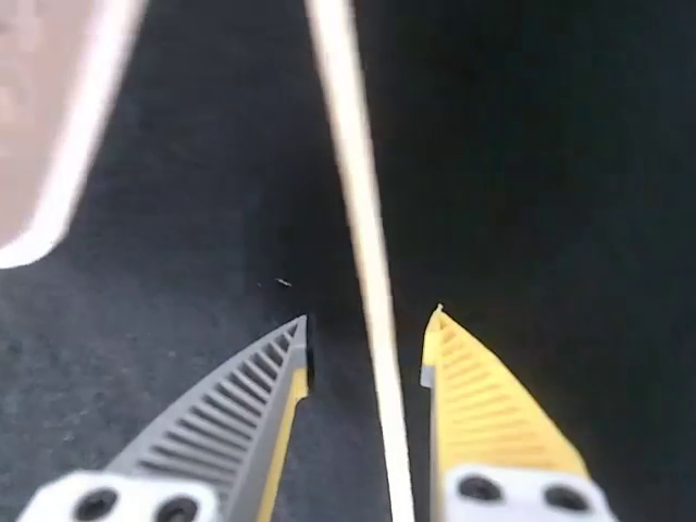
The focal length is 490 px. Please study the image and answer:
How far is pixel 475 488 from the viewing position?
0.077m

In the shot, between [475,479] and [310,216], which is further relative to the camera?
[310,216]

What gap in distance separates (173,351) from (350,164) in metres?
0.082

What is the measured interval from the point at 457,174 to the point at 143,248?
0.098 m

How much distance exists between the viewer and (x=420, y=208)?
0.489 ft

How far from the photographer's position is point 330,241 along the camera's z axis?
15.1 cm

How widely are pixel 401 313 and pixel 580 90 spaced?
83 millimetres

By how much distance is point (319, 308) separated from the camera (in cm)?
15.6

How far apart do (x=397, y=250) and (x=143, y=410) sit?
9.9 centimetres

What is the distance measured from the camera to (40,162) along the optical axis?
147 millimetres

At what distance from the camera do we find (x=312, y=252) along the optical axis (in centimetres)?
15.2

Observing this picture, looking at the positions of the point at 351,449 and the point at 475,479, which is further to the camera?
the point at 351,449

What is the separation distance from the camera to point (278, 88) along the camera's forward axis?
0.467ft

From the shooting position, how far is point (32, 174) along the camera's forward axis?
0.148 meters

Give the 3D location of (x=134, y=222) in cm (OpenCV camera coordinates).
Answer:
(-6.1, -1.0, 15.0)

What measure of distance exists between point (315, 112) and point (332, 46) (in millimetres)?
19

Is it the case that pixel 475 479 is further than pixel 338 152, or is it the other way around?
pixel 338 152

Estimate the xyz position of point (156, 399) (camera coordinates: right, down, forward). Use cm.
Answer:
(-5.9, 4.7, 16.3)

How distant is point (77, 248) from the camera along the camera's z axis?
152 millimetres

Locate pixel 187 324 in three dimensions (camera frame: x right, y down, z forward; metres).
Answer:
(-0.047, 0.022, 0.157)

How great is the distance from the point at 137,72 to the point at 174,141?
0.021 meters
